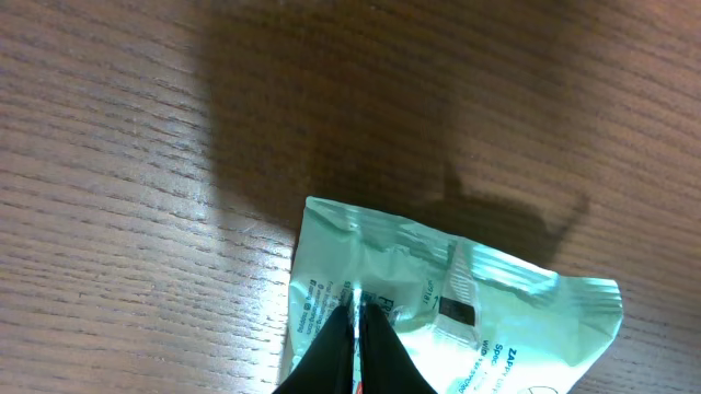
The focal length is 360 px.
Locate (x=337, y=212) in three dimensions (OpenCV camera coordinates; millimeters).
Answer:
(-4, 4, 93)

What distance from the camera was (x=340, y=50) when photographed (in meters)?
0.081

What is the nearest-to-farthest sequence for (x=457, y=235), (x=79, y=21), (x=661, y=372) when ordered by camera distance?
(x=79, y=21), (x=457, y=235), (x=661, y=372)

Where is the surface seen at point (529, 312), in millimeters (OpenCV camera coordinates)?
(47, 31, 95)

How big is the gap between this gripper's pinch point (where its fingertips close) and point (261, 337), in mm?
34

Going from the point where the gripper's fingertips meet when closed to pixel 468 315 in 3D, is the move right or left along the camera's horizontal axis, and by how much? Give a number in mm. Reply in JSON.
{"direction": "right", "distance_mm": 30}

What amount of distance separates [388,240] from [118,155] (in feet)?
0.229

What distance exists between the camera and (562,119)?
0.302ft

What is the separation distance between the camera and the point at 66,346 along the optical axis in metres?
0.107

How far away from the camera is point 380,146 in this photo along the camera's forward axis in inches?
3.56

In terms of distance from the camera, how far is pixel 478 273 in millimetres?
98

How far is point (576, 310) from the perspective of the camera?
99 mm

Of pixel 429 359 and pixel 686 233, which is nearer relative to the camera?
pixel 429 359

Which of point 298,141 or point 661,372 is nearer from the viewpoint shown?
point 298,141

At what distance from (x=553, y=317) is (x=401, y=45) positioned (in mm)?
82

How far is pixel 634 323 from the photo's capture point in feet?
0.413

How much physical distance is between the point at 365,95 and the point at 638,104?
0.072 metres

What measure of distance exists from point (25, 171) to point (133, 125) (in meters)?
0.029

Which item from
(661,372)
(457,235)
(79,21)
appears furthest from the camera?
(661,372)

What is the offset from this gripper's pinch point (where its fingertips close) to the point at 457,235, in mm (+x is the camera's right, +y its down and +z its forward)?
(31, -23, 6)

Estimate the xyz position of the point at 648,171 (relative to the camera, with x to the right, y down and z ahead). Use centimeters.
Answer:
(8.5, -0.7, 10.1)

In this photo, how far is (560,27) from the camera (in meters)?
0.083

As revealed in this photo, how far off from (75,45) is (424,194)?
3.45 inches

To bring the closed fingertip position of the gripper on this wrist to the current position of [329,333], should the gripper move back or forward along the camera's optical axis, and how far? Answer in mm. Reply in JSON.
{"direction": "back", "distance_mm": 21}

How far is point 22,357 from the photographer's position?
10.7 centimetres

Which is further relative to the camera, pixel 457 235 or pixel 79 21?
pixel 457 235

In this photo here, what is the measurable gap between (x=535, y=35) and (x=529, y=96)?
14mm
